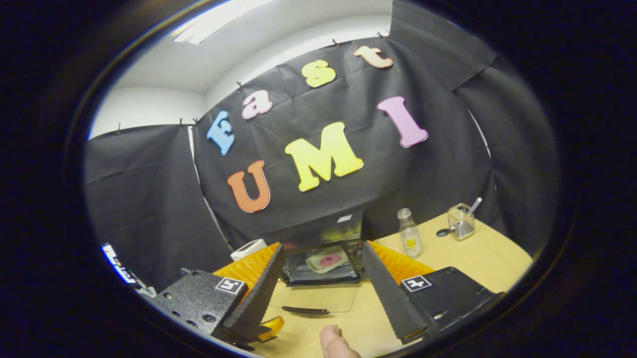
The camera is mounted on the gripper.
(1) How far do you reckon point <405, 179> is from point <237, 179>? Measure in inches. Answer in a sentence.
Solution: The distance is about 36.9 in.
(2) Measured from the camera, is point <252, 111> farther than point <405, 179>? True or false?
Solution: true
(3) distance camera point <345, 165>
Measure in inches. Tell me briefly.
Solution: Looks like 29.1 in.
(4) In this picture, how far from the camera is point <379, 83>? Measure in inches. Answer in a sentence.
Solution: I'd estimate 25.6 in.
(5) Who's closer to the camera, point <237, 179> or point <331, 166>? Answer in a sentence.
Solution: Point <331, 166> is the nearer one.
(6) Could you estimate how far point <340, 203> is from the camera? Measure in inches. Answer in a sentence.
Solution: It's 29.7 in away.
